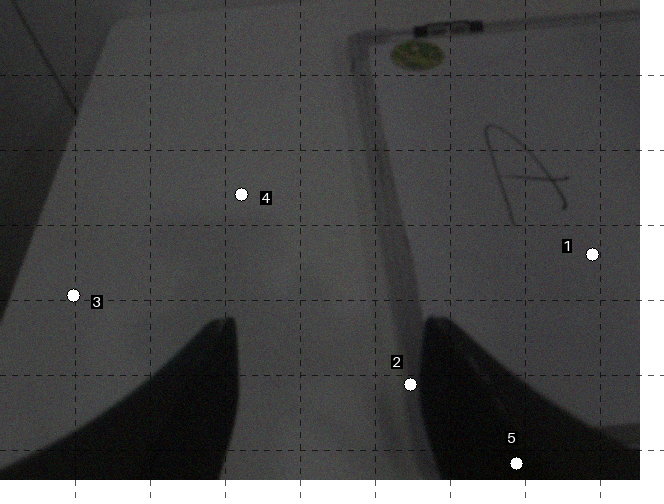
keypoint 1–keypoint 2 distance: 17.3 cm
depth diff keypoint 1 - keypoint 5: 30.6 cm
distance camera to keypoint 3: 39.3 cm
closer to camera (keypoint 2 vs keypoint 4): Keypoint 2
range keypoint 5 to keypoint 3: 39.5 cm
